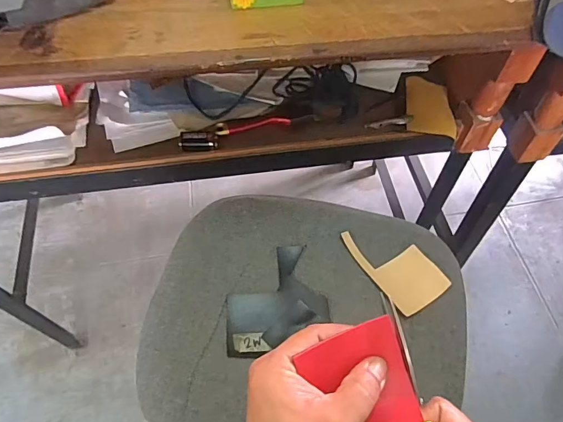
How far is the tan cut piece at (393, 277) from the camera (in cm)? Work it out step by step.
Opposite edges: (345, 231), (417, 313)
Actual size ~ 15.0 cm
Size in the image = sqrt((417 - 345)**2 + (313 - 231)**2) = 109 px
Focal length ~ 420 px
Depth = focal length * actual size / size in the image = 420 * 15.0 / 109 = 57.8 cm
